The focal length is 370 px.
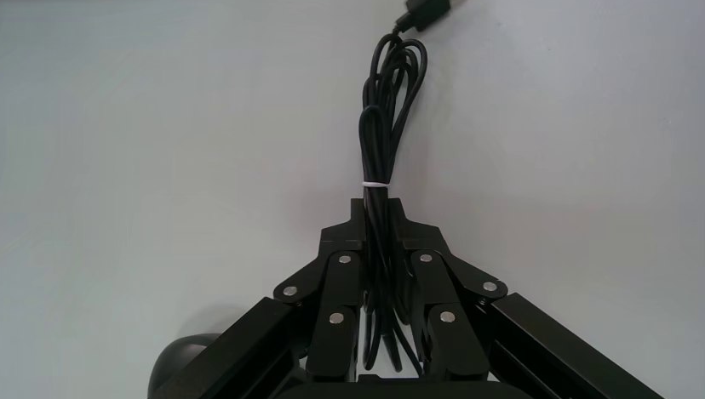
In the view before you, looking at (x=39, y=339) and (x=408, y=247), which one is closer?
(x=408, y=247)

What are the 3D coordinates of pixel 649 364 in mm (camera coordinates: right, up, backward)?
(125, -70, -154)

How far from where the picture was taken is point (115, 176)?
24.6cm

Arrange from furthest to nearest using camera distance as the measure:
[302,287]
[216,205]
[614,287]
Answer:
[216,205]
[614,287]
[302,287]

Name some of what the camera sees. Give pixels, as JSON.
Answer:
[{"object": "bundled mouse cord", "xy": [386, 122]}, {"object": "white tie", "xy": [375, 184]}]

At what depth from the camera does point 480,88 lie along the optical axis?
0.597 feet

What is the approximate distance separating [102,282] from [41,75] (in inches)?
6.25

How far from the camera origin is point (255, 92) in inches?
8.59

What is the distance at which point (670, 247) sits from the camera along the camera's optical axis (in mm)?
155

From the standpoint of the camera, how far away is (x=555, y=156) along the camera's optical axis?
0.171 metres

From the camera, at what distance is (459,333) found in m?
0.086

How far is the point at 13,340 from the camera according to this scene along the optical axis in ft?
0.858

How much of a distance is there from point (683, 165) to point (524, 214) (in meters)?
0.066

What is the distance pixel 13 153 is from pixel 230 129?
0.600 feet

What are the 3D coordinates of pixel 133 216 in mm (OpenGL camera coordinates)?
(-143, -11, -239)

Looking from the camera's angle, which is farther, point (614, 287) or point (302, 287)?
point (614, 287)

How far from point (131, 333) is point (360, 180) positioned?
17.8cm

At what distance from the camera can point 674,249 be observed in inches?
6.10
